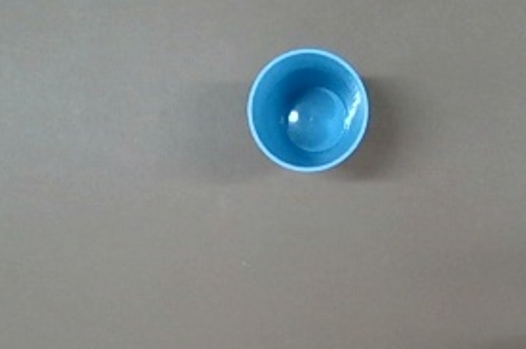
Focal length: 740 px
how wide would u say the blue cup at column 308, row 103 is
I need it in cm. -> 8.9 cm
